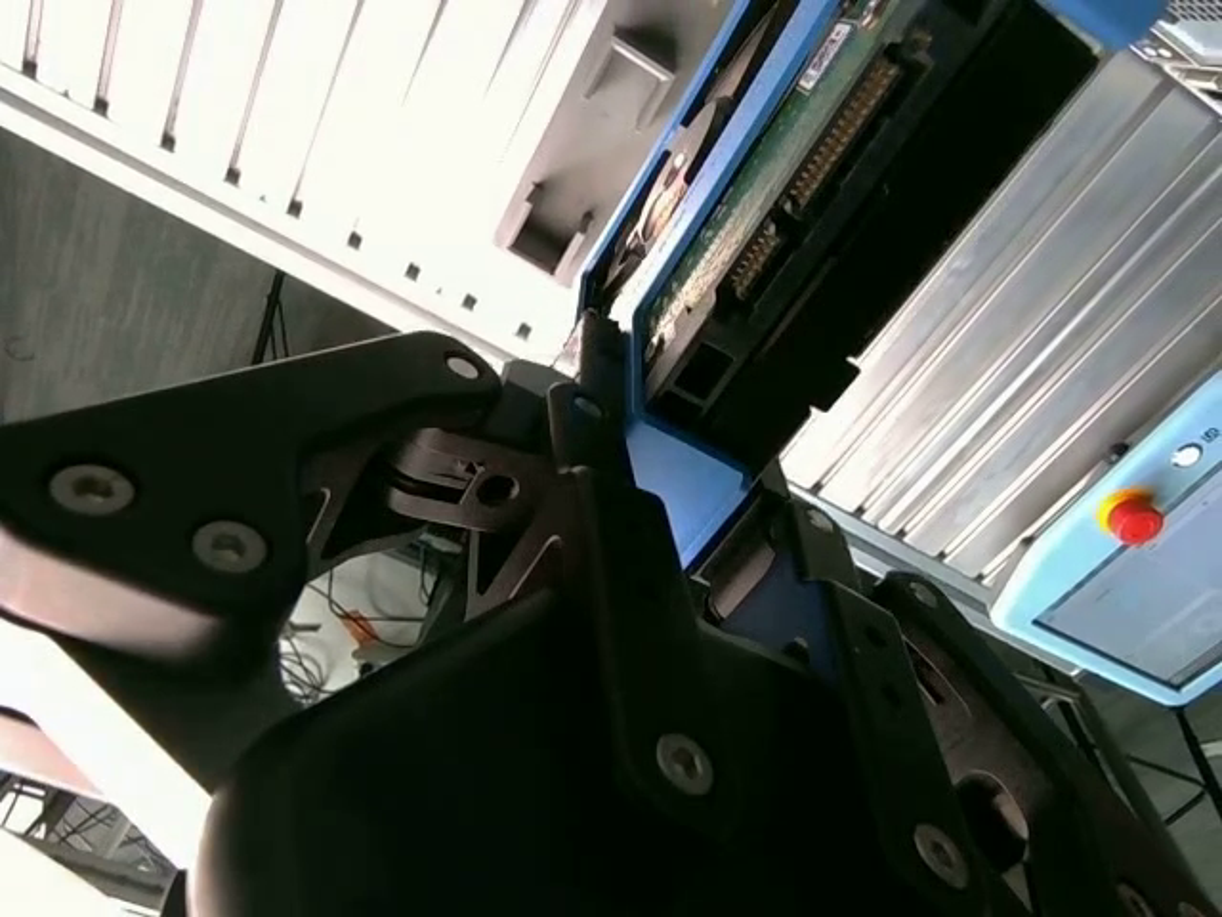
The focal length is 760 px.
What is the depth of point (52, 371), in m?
1.48
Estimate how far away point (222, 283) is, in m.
1.36
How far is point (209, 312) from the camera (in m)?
1.39
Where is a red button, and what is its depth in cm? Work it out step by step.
Location: (1133, 522)
Opposite edges: (1117, 491), (1144, 544)
Size in the image = √((1144 - 1117)² + (544 - 491)²) = 59 px
Physical size ≈ 3.7 cm
Depth = focal length · physical size / size in the image = 760 · 3.7 / 59 = 47.7 cm
